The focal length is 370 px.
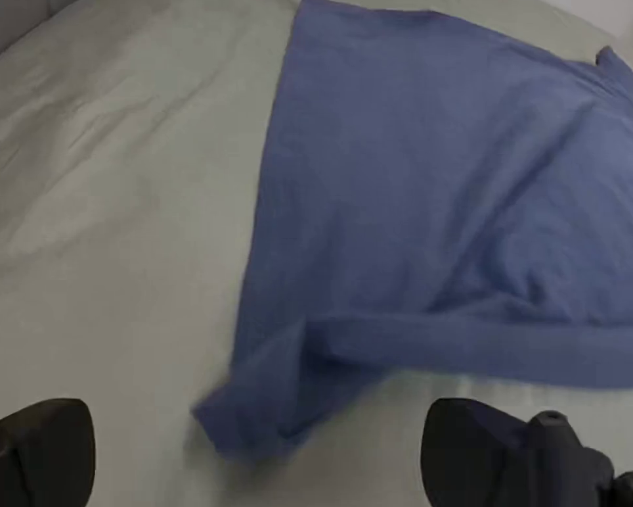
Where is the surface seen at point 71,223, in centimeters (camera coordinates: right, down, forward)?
(-13.4, -1.6, 17.5)

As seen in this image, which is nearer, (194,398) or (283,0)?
(194,398)

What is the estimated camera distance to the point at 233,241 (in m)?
0.181

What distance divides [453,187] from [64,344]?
225mm

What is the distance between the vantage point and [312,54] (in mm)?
308

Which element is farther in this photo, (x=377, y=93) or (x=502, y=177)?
(x=377, y=93)

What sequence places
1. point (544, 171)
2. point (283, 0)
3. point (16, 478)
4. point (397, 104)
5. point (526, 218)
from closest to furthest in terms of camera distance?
point (16, 478) < point (526, 218) < point (544, 171) < point (397, 104) < point (283, 0)

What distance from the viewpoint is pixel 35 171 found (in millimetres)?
194

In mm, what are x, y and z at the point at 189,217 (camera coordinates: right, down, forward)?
(-66, -19, 187)

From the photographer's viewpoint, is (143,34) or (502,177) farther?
(143,34)

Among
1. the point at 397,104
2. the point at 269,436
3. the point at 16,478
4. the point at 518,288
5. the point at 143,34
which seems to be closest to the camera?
the point at 16,478

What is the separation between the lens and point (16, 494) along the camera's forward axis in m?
0.044

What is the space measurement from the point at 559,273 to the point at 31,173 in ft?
1.092

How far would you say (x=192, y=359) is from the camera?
14.4 centimetres

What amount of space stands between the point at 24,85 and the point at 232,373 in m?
0.343

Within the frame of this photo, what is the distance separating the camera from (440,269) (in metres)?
0.181

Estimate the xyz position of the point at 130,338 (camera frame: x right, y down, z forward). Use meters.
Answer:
(-0.079, 0.038, 0.144)

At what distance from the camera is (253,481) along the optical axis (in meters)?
0.120

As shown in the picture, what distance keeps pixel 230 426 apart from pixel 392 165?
172mm

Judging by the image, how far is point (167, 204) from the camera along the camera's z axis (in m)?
0.190

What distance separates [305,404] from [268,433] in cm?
1.8

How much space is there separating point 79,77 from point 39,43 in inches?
6.60

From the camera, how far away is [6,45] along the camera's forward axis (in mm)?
318
